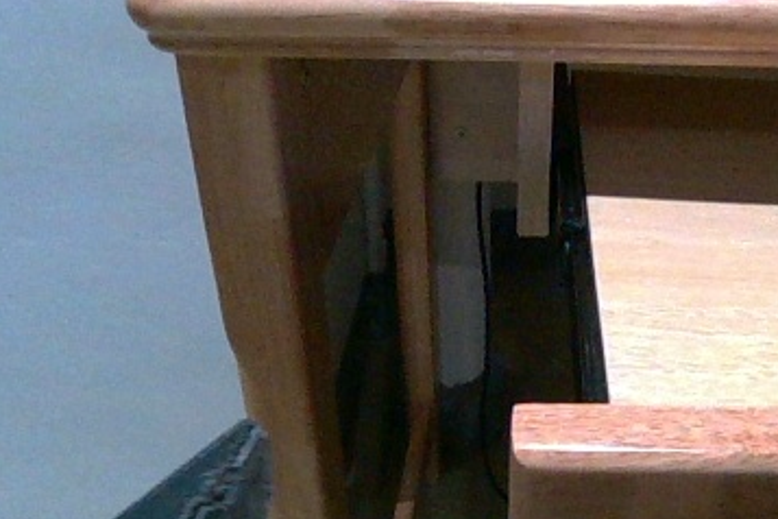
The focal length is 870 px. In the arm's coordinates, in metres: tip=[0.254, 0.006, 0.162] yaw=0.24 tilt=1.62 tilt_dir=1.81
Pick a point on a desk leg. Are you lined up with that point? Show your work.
Desk leg: at (288, 400)
Going straight down, the gripper lands: below the picture
Error right in the picture ≈ -0.113 m
Error up in the picture ≈ 0.260 m
Picture right, in the arm's axes = (cos(yaw), sin(yaw)) = (cos(0.24), sin(0.24)) = (0.971, 0.238)
Picture up, in the arm's axes = (-sin(yaw), cos(yaw)) = (-0.238, 0.971)
Move = error right × picture right + error up × picture up = -0.113 × (0.971, 0.238) + 0.260 × (-0.238, 0.971) = (-0.172, 0.226) m
New position = tip + move = (0.254, 0.006) + (-0.172, 0.226) = (0.082, 0.232) m
Distance to move = √((-0.172)² + 0.226²) = 0.284 m
Lined up (within 0.02 m)? 0.284 ≥ 0.02, so no
